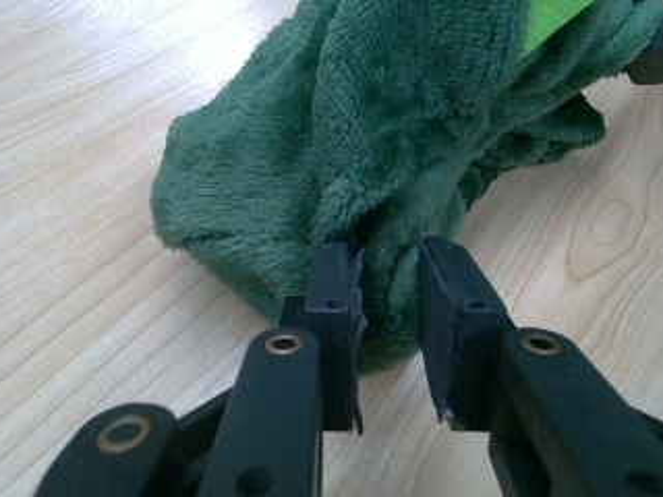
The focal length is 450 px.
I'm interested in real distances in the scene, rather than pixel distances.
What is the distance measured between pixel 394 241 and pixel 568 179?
11.7cm

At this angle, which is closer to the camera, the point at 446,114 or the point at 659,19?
the point at 446,114

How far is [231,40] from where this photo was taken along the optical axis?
0.728 ft

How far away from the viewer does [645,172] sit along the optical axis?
17.8cm

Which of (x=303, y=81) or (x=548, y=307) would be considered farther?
(x=548, y=307)

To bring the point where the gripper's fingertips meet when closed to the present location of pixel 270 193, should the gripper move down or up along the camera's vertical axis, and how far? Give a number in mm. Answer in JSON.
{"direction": "up", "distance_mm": 21}

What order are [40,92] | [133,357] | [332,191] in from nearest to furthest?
[332,191]
[133,357]
[40,92]

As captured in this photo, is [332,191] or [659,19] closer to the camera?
[332,191]

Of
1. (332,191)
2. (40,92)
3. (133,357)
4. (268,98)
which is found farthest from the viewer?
(40,92)

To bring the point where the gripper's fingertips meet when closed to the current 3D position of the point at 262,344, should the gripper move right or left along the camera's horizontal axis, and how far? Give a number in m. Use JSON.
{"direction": "left", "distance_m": 0.022}

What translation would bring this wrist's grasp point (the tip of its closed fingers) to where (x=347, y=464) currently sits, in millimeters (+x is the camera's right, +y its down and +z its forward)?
(-7, 54, 13)

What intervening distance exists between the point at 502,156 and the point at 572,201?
34 millimetres

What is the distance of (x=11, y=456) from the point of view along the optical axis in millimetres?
128

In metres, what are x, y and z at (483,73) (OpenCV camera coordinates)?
(0.034, -0.039, 0.100)

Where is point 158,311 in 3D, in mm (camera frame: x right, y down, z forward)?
(-57, 21, 150)

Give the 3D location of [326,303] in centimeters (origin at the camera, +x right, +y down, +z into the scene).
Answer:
(-0.1, 0.9, 7.6)

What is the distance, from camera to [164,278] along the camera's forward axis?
15.6cm

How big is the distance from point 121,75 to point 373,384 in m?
0.179

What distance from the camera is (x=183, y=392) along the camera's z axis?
0.137 m

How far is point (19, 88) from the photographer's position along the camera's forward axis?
20.5 centimetres

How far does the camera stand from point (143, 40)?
22.2 centimetres

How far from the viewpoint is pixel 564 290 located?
0.501 ft

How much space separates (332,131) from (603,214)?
0.126 metres

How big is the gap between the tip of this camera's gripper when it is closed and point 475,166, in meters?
0.073

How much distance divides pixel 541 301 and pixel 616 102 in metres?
0.112

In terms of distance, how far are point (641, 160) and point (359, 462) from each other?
16.3 centimetres

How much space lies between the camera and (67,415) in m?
0.133
